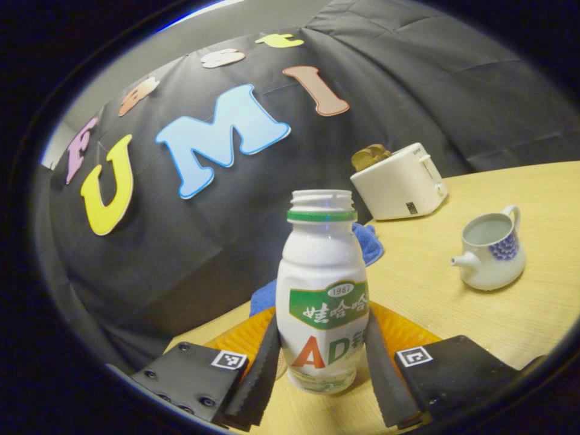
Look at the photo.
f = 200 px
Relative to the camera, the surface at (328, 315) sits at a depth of 9 cm.
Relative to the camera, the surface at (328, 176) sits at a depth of 54 cm.
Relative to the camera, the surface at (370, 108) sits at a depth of 57 cm.
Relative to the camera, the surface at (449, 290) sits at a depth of 15 cm.
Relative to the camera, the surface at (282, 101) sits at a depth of 53 cm.
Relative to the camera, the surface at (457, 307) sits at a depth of 12 cm.
